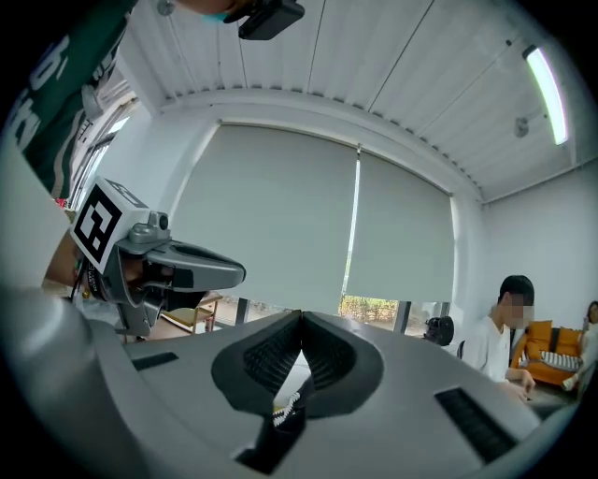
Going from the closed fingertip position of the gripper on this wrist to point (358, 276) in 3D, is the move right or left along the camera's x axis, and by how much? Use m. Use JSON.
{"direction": "right", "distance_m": 0.580}

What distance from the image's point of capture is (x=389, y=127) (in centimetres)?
137.4

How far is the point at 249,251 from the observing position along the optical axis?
1270mm

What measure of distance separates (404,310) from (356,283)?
0.826 metres

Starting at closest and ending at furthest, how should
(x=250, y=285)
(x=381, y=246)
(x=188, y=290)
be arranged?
(x=188, y=290)
(x=250, y=285)
(x=381, y=246)

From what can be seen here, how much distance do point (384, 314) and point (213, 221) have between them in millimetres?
2255

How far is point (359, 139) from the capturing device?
1521 millimetres

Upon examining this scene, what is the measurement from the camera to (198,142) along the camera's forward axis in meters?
1.278

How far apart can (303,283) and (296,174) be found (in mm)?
1127

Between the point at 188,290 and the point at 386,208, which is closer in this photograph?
the point at 188,290

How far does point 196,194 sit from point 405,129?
2.824m

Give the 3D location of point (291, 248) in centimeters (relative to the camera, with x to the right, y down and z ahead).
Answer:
(-9.9, 8.7, 131.8)

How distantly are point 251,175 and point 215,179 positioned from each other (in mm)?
419

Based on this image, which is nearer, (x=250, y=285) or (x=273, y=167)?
(x=250, y=285)

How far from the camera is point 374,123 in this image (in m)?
1.348

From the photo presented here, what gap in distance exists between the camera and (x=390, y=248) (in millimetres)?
1441

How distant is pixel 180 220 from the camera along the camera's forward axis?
123.6 centimetres

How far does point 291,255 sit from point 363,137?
5.558 ft

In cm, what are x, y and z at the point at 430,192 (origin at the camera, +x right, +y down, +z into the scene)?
(202.1, -73.7, 170.1)

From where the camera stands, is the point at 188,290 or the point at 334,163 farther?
the point at 334,163

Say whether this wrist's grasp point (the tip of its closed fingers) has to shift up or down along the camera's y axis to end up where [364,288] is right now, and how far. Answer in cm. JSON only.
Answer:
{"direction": "down", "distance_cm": 45.3}

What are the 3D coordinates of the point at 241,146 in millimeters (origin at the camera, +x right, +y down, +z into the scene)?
(-724, -1118, 1450)

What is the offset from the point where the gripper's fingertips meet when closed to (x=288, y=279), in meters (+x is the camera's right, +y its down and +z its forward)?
(-0.115, 0.316, 1.158)

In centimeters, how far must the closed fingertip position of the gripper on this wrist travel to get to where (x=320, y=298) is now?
127.8

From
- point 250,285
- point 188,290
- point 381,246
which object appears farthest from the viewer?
point 381,246

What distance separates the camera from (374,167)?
1607 millimetres

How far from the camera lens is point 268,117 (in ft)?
4.579
